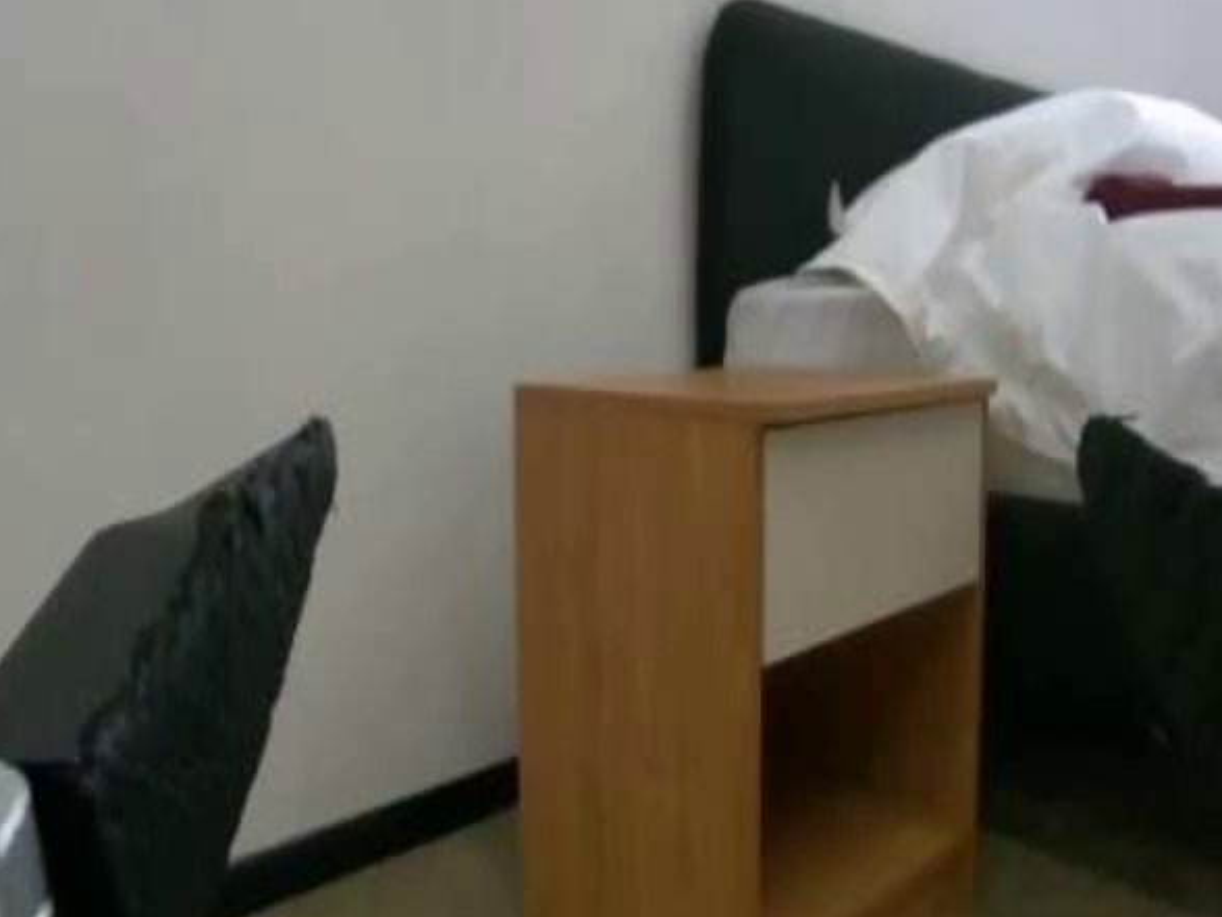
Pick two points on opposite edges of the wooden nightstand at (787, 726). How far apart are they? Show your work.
True size ≈ 47.7 cm
Edges: (522, 726), (977, 726)
Size in the image = 977 - 522 = 455 px
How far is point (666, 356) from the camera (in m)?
1.437
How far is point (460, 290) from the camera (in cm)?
119.9
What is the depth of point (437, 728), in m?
1.215
